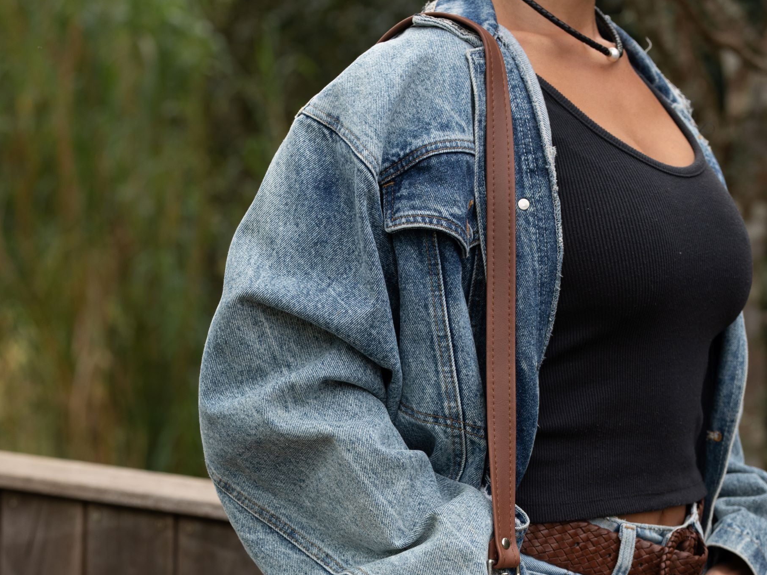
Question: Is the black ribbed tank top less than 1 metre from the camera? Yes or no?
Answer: no

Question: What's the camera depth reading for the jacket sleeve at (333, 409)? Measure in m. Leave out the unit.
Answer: 1.76

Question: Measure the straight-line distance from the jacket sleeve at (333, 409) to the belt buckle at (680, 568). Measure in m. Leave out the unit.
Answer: 0.32

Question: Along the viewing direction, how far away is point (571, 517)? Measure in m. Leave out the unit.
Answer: 1.83

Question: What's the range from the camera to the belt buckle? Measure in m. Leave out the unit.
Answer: 1.87

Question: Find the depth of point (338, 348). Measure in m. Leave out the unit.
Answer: 1.77

